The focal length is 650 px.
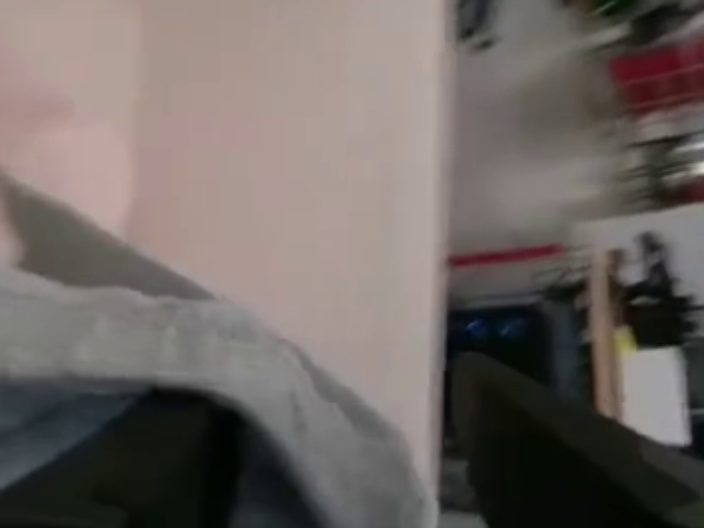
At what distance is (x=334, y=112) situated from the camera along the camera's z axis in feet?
1.17

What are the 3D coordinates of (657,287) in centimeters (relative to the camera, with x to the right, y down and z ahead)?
(106.9, 8.7, 239.2)

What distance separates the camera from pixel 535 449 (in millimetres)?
82

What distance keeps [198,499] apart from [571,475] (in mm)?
44

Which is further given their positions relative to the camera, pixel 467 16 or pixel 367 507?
pixel 467 16

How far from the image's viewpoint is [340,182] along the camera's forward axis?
13.72 inches

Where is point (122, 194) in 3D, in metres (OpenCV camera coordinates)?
(-0.140, -0.043, 0.382)

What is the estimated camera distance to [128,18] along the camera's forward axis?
0.40 m

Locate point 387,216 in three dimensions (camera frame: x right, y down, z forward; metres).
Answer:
(0.017, -0.024, 0.334)

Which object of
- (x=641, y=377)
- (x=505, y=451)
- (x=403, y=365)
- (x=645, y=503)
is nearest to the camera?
(x=645, y=503)

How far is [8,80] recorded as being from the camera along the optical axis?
0.32 metres

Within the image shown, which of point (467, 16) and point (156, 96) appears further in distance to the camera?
point (467, 16)

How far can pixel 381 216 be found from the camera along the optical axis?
33.6 centimetres

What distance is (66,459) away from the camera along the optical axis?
6.5cm

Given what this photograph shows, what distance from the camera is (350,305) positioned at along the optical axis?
0.33 meters

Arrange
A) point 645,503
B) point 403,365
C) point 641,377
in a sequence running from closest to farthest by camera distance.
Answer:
point 645,503
point 403,365
point 641,377

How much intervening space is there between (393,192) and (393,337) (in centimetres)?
7.4

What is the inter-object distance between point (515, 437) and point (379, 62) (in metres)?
0.29

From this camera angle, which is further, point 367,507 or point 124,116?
point 124,116

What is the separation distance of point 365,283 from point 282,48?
5.91 inches

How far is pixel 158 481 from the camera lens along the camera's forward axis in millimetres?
64

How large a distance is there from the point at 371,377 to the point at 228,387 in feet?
0.77
